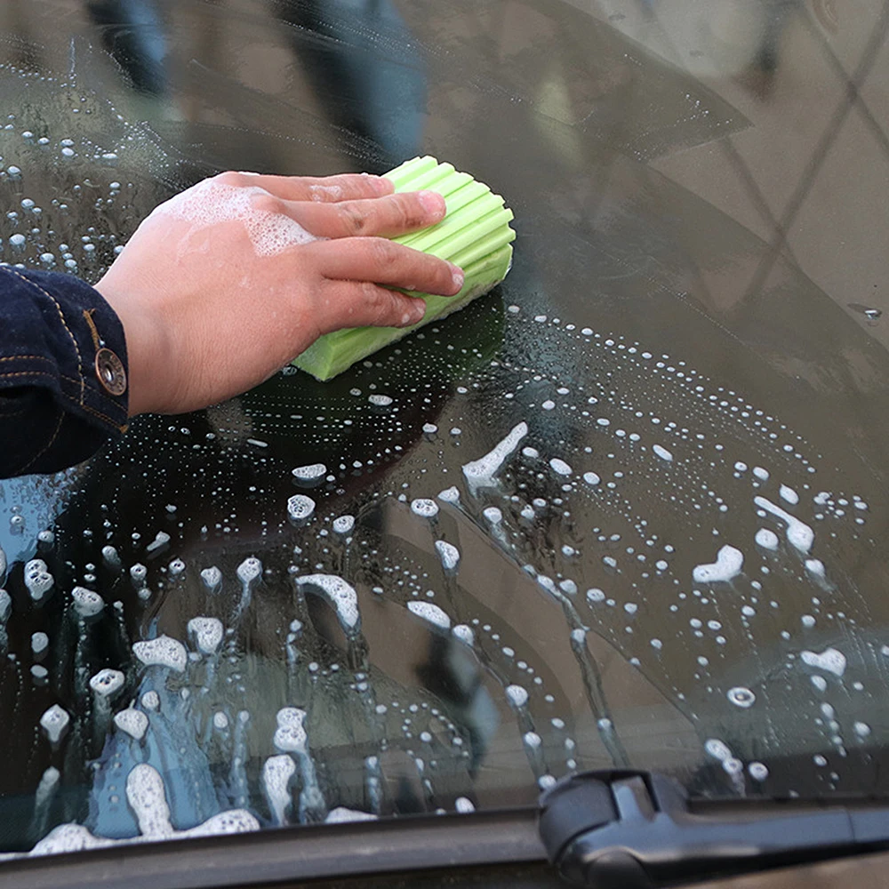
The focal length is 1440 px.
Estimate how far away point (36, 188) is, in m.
0.785
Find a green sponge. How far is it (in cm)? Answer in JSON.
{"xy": [444, 239], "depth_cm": 71.8}
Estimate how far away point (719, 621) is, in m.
0.609
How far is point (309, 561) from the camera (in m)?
0.623
